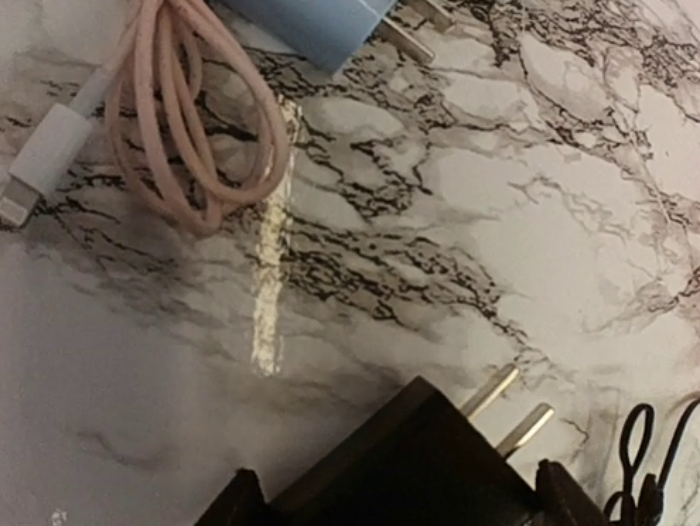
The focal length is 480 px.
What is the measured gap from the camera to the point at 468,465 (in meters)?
0.082

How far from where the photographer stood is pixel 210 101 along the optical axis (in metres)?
0.100

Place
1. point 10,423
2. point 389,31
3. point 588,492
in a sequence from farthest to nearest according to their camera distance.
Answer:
1. point 588,492
2. point 389,31
3. point 10,423

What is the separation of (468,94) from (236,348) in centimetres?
8.8

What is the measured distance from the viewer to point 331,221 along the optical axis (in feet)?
0.359

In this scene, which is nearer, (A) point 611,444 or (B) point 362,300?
(B) point 362,300

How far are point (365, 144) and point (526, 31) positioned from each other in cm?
6.8

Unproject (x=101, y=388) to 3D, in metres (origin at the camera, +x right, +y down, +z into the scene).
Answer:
(-0.055, 0.027, 0.093)

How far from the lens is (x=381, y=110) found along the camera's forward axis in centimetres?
11.3

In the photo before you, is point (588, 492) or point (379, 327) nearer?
point (379, 327)

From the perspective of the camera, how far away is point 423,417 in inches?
3.28

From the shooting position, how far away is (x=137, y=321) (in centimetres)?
9.6

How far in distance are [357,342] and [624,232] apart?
0.327ft

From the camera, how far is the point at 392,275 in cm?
11.4

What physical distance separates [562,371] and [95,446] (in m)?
0.128

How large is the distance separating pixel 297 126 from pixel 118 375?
6.9 centimetres

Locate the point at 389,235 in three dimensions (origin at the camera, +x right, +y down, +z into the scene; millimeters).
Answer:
(9, -7, 114)

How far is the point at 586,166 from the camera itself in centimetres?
13.6

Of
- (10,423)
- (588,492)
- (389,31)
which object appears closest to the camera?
(10,423)

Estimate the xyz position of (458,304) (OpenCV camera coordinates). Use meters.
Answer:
(0.028, 0.011, 0.121)

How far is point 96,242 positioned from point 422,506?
0.276 ft

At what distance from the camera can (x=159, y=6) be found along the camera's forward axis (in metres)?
0.077

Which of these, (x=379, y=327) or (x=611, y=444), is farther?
(x=611, y=444)
